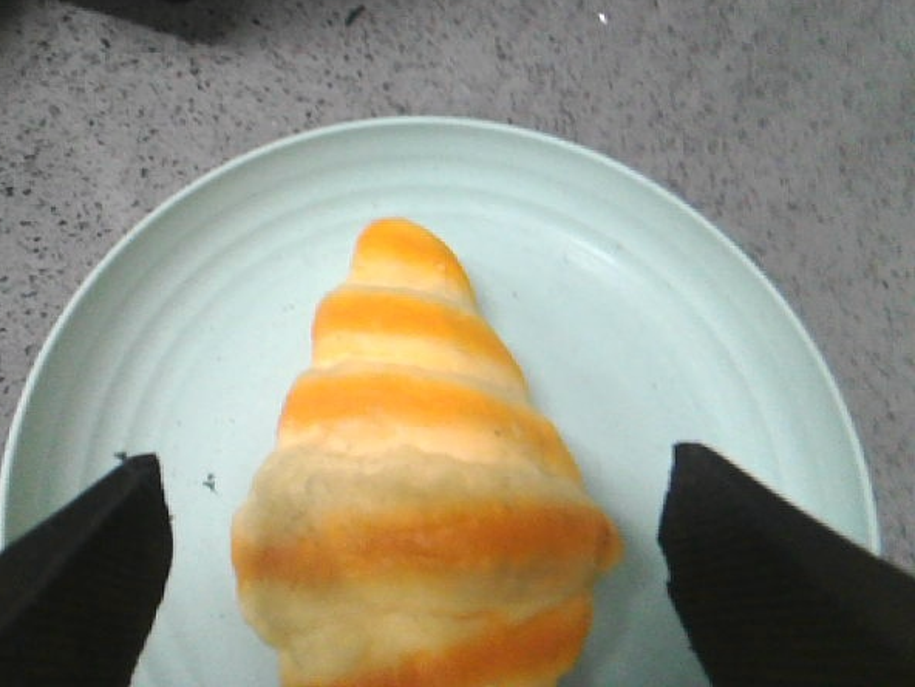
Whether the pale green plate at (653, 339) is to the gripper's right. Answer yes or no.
Yes.
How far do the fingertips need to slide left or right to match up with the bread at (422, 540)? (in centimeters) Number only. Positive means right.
-0.1
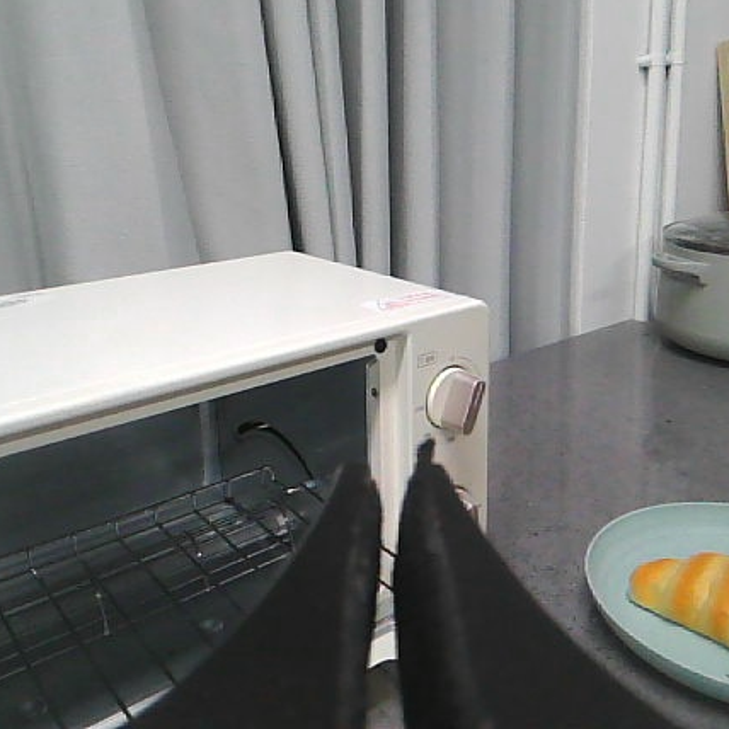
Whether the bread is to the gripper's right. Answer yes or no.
Yes.
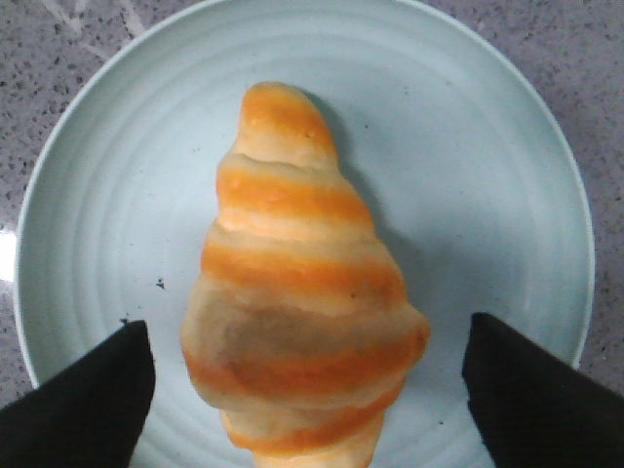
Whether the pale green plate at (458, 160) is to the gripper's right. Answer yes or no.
Yes.
